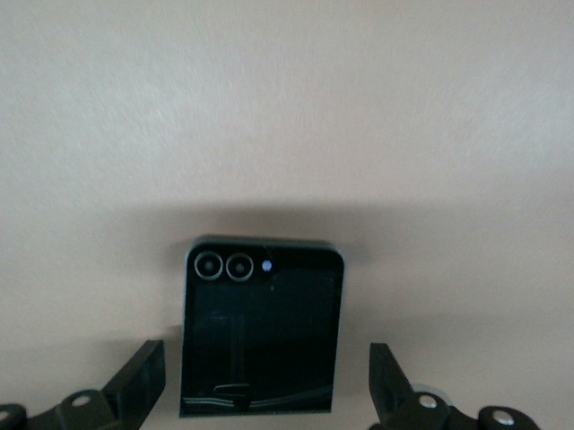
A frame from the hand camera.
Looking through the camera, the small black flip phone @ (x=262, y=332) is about 0.163 metres away.
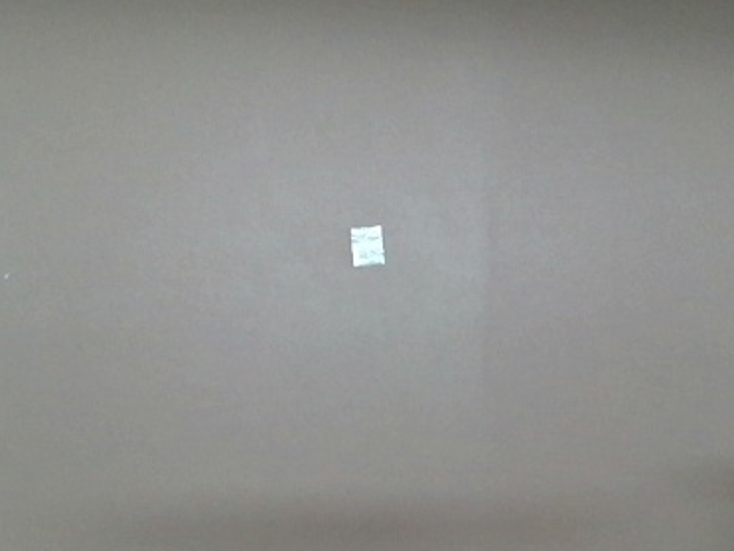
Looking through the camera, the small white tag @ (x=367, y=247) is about 0.597 metres away.
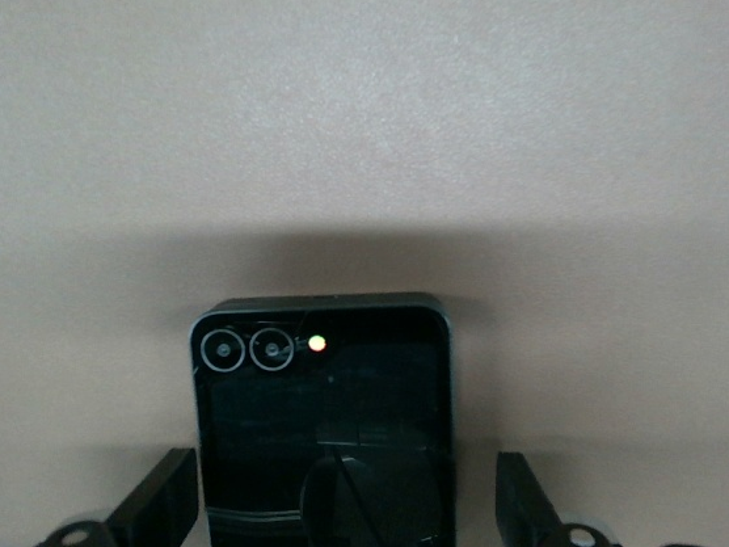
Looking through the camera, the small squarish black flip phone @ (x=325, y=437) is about 0.136 metres away.
